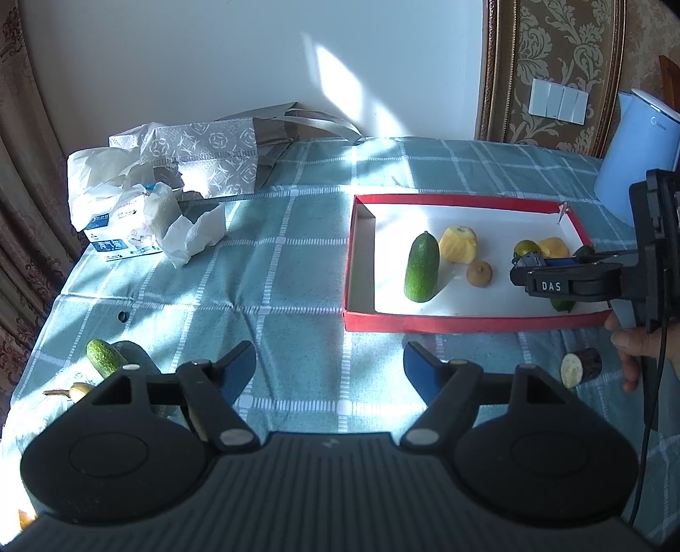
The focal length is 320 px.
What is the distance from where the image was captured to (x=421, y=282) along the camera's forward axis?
0.298 m

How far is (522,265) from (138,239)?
0.472m

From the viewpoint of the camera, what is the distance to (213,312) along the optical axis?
332 millimetres

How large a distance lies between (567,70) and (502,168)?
0.357 m

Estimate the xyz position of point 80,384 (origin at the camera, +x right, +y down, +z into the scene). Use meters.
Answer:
(-0.260, 0.120, 0.238)

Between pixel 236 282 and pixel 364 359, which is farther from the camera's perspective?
pixel 236 282

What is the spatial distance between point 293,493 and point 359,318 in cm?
24.0

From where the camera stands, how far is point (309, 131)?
2.038 feet

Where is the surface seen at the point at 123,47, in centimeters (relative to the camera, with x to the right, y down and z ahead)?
(-54.5, -58.8, 54.2)

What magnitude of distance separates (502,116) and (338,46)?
0.399 metres

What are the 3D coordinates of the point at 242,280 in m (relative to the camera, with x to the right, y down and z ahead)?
(-0.102, 0.012, 0.362)

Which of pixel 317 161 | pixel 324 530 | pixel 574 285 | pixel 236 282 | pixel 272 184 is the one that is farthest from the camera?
pixel 317 161

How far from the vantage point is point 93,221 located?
37.5cm

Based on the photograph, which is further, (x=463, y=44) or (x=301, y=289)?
(x=463, y=44)

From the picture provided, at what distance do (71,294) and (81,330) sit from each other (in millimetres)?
97

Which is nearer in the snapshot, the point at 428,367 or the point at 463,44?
the point at 428,367

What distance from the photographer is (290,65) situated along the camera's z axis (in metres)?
0.621

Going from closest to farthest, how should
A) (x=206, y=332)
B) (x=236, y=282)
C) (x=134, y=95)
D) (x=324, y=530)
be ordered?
(x=324, y=530) < (x=206, y=332) < (x=236, y=282) < (x=134, y=95)

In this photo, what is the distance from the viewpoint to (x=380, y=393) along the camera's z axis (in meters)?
0.260

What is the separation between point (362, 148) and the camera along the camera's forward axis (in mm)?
550

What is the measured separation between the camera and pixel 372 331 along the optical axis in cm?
29.6

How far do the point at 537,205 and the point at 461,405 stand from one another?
412 mm

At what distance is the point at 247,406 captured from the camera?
0.855ft
